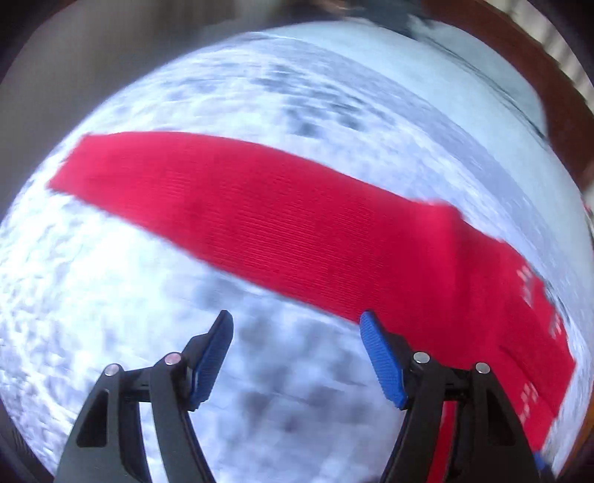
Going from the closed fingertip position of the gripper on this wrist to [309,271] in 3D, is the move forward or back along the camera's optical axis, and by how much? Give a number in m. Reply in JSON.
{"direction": "forward", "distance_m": 0.040}

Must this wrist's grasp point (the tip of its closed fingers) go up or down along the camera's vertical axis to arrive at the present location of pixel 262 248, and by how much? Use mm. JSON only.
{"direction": "up", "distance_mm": 38}

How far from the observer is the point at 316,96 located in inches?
10.77

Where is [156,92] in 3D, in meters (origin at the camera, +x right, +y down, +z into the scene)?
(-0.213, -0.243, 0.233)

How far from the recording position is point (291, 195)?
7.46 inches

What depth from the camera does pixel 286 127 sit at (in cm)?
23.5

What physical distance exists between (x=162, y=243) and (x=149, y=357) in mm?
89

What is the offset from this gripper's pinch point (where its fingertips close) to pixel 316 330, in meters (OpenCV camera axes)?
(0.015, 0.023, 0.030)

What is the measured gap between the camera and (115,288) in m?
0.137

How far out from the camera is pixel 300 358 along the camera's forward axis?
0.493 feet

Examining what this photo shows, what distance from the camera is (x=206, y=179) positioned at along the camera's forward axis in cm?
18.2

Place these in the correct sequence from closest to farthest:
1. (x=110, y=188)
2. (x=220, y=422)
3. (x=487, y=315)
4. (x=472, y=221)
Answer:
(x=220, y=422) → (x=110, y=188) → (x=487, y=315) → (x=472, y=221)

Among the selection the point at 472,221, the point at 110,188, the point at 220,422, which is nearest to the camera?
the point at 220,422

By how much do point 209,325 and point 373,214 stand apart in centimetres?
16.6

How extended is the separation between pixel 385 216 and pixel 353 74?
33.6 cm

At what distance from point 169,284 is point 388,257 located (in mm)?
180

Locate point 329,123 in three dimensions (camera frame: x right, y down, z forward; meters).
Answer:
(0.042, -0.163, 0.252)

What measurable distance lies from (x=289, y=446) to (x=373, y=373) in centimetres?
8.7

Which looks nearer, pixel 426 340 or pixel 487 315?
pixel 426 340

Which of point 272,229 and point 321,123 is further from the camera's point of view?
point 321,123

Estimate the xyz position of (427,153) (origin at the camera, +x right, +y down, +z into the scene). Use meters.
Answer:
(0.195, -0.146, 0.273)

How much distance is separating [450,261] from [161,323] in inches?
10.42

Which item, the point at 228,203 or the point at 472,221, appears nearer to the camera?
the point at 228,203

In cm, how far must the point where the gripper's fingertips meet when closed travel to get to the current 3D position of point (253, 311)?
4.1

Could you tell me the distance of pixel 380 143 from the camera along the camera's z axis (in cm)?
25.6

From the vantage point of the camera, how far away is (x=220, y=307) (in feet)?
0.502

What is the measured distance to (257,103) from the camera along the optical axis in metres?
0.246
